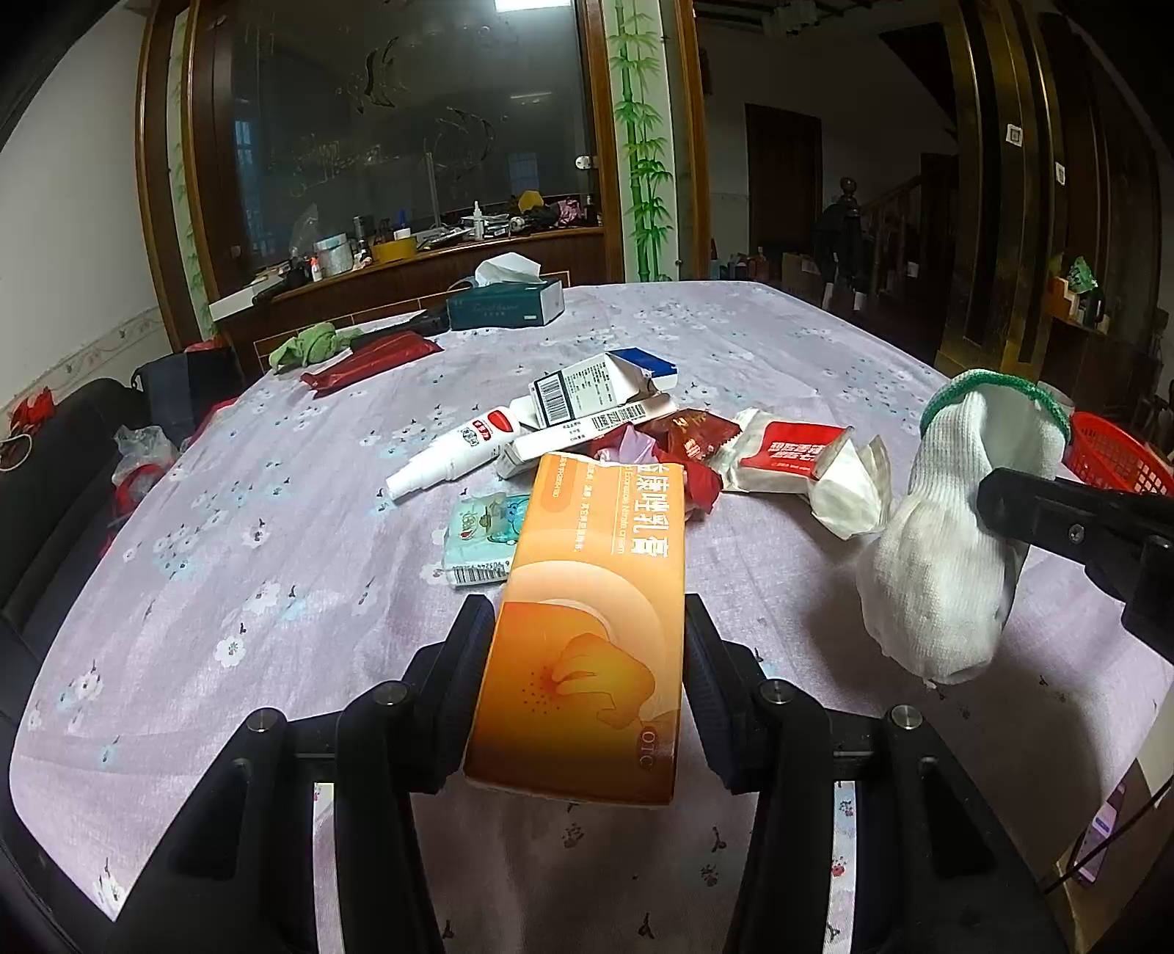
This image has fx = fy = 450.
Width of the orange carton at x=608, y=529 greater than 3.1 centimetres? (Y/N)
Y.
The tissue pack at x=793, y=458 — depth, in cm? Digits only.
22.0
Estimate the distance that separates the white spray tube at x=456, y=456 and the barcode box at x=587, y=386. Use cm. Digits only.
9.2
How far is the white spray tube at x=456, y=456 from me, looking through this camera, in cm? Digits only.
27.2
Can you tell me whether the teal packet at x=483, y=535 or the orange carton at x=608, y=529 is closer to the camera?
orange carton
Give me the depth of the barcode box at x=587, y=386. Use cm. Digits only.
27.6
